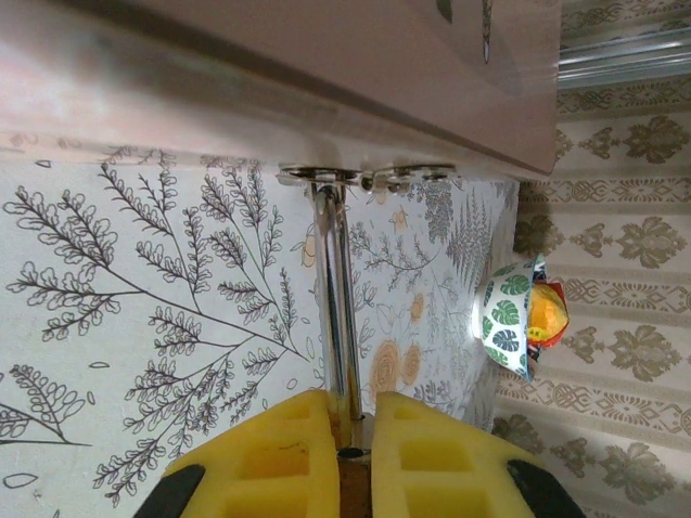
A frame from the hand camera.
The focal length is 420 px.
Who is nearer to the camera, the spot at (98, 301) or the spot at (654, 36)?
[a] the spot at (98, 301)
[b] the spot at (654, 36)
a
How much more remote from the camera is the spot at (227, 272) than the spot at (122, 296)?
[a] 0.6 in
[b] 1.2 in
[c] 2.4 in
b
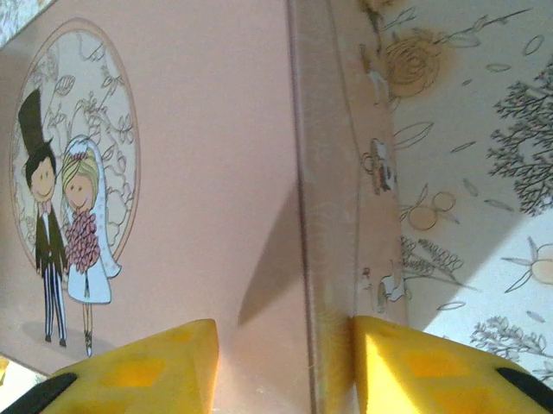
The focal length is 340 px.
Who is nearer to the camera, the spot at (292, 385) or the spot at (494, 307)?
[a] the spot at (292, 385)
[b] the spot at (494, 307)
a
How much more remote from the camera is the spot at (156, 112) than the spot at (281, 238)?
1.1 in.
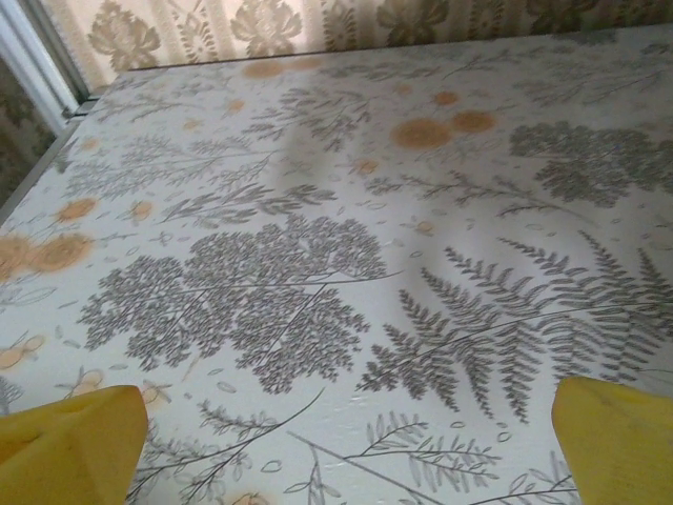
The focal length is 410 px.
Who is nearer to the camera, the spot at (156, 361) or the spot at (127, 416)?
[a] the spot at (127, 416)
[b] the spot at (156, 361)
a
